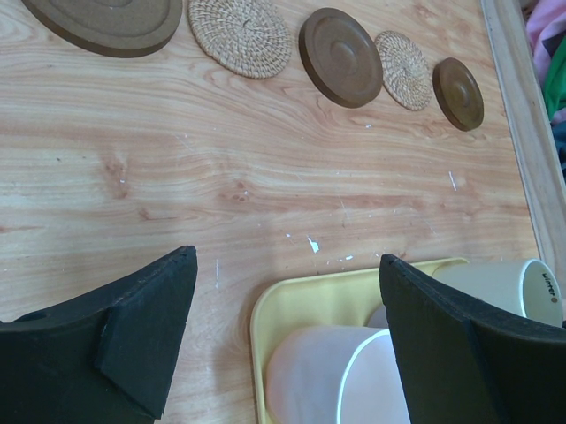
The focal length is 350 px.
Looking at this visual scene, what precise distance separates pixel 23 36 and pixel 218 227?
0.569ft

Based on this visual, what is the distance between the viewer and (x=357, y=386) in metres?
0.27

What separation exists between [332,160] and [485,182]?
0.962 ft

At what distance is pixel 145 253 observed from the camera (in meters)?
0.23

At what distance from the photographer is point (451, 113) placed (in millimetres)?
471

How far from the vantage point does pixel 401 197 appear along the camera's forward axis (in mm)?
390

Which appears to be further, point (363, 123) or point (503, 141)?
point (503, 141)

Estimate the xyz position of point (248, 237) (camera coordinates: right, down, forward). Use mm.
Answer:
(-32, 17, 274)

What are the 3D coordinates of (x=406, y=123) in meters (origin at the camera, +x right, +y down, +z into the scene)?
(0.145, -0.113, 0.422)

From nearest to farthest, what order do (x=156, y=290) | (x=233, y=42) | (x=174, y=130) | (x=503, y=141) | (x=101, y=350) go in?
(x=101, y=350)
(x=156, y=290)
(x=174, y=130)
(x=233, y=42)
(x=503, y=141)

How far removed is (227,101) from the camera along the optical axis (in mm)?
288

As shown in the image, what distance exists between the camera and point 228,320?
0.826 feet

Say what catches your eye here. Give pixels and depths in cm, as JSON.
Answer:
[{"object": "pink cup", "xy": [328, 380], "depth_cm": 19.3}]

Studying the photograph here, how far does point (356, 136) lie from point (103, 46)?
0.24 metres

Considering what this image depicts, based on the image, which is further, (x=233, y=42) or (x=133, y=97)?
(x=233, y=42)

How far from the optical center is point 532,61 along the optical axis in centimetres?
56.8

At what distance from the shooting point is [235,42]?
29.9 centimetres

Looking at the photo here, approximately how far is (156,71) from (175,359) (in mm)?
218
